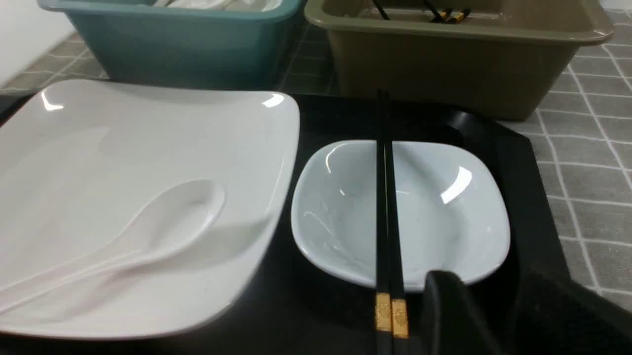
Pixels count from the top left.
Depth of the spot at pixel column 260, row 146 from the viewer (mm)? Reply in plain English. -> It's 353 mm away.
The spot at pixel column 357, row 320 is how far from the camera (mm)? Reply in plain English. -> I'd say 249 mm.
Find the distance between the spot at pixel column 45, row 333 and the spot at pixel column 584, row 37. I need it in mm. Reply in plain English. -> Looks like 378 mm.
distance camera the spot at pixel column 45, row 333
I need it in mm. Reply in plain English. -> The depth is 227 mm.
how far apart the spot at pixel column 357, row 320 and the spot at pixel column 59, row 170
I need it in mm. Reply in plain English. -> ~257 mm
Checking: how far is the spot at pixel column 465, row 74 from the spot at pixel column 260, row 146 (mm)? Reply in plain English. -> About 174 mm, straight-line.
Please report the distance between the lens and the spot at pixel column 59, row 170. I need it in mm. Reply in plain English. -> I'd estimate 345 mm.
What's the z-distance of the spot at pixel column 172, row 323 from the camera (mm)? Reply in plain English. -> Depth: 226 mm.
